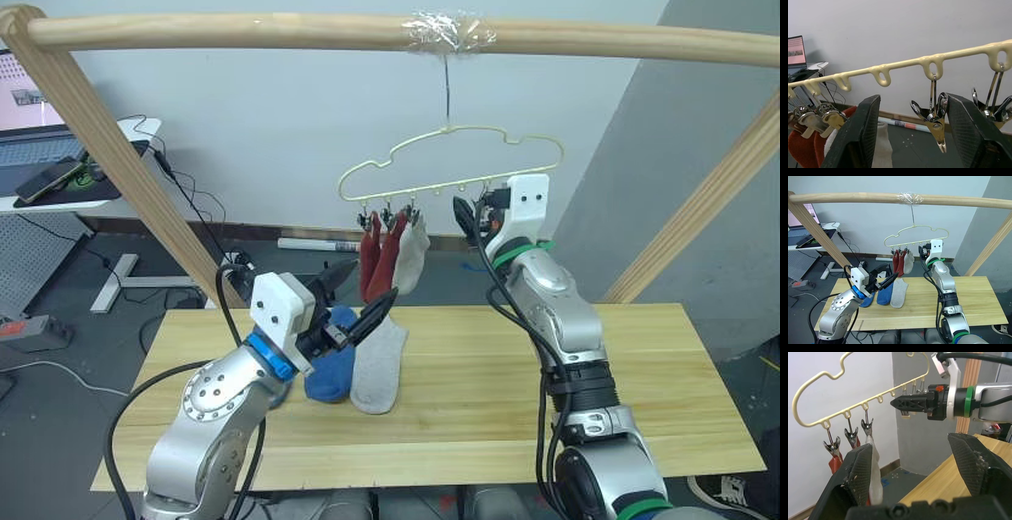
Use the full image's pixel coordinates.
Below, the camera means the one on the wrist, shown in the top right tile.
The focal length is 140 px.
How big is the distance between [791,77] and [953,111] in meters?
1.138

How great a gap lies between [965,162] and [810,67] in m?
1.174

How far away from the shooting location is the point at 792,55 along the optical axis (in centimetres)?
103.3

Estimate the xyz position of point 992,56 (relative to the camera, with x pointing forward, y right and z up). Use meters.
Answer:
(0.101, 0.069, 0.020)

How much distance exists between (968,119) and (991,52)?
6.1cm

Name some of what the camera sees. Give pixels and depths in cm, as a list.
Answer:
- free metal clip [936, 118]: 11.4 cm

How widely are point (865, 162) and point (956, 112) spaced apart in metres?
0.059

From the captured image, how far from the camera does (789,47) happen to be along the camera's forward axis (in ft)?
3.385

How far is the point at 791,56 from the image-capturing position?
103.9cm

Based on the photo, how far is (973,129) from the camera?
6.4cm

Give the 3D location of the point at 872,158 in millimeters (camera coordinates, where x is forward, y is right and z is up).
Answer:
(76, -16, -42)

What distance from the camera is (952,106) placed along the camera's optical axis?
0.093 metres

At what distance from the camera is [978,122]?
0.211 feet

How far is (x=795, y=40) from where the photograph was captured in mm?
1013

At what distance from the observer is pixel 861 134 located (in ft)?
0.202
